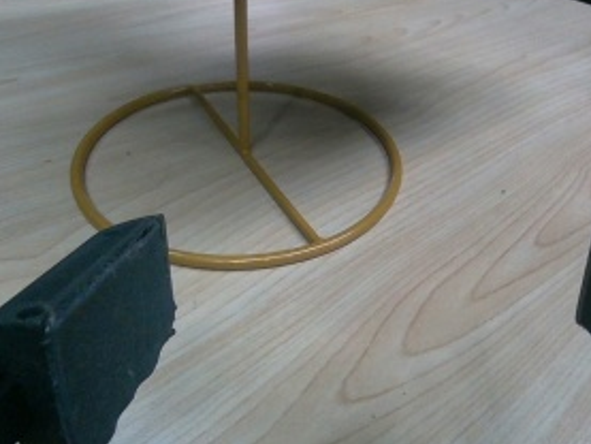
### how far away is pixel (x=359, y=425) from the camera in this shot
~5.3 inches.

### How far is pixel (x=323, y=321) from where the picture was taken?
~6.4 inches.

### What distance is pixel (x=455, y=191) from the camera at?
~8.8 inches.

### Pixel (x=557, y=398) — depth?
~5.5 inches.

